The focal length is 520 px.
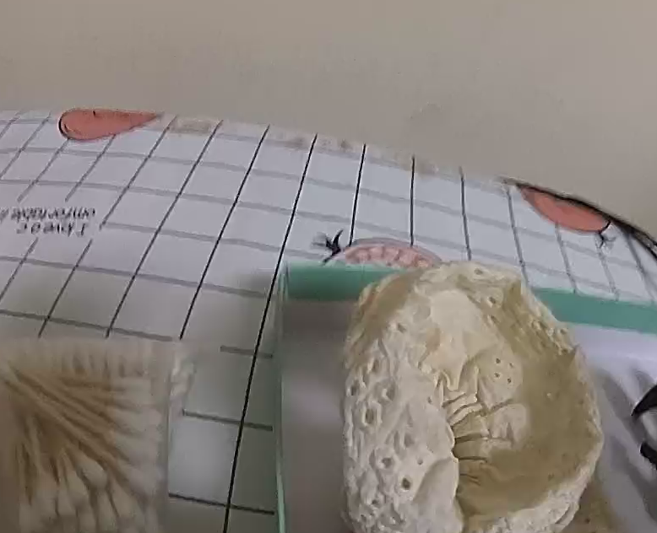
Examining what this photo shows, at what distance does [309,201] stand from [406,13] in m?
0.14

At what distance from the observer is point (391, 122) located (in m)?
0.33

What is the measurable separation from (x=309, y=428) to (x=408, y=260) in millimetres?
102

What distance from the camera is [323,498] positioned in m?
0.14

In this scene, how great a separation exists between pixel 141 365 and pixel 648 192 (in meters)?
0.36

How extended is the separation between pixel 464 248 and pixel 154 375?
0.17 meters

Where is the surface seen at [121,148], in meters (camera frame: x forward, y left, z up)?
(0.276, 0.118, 0.072)

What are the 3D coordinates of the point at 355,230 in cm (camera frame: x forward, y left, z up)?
(24.7, -1.3, 1.7)

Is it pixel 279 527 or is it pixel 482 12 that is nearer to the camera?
pixel 279 527

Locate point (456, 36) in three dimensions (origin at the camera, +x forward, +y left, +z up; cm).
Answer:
(29.6, -7.0, 14.8)

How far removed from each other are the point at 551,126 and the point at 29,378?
329mm

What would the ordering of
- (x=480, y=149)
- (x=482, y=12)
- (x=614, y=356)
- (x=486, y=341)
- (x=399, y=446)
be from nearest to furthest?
(x=399, y=446) → (x=486, y=341) → (x=614, y=356) → (x=482, y=12) → (x=480, y=149)

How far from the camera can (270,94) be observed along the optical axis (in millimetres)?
322

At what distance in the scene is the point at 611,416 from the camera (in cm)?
18.3

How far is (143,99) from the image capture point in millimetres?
324

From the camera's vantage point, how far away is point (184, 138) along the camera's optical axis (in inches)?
11.39

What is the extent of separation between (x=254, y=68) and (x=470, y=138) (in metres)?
0.15

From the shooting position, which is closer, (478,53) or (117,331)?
(117,331)

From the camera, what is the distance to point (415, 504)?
86 millimetres

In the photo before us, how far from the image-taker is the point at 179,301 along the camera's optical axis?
0.20 m

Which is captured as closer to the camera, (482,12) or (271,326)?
(271,326)

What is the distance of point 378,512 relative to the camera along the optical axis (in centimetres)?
8.8

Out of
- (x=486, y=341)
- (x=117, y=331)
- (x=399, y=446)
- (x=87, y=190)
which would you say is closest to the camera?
(x=399, y=446)
